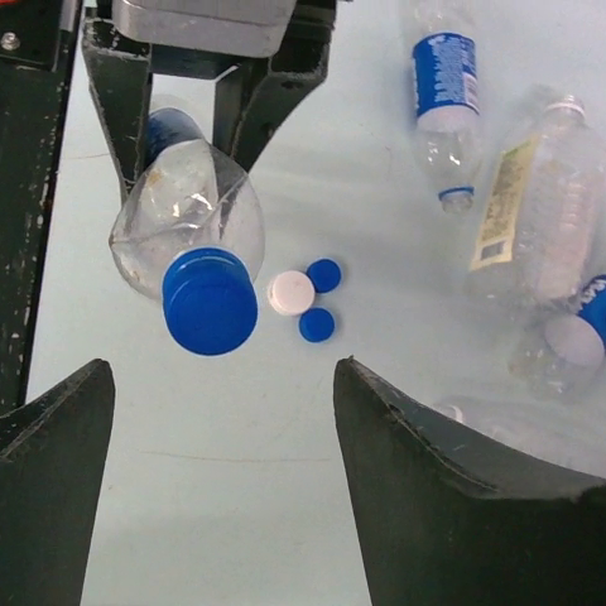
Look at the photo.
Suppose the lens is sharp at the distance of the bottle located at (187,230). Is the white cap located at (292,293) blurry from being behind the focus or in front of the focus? behind the focus
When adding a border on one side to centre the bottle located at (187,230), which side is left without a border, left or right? right
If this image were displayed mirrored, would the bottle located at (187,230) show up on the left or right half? right
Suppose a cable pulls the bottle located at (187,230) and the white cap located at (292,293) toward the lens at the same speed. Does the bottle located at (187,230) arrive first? yes
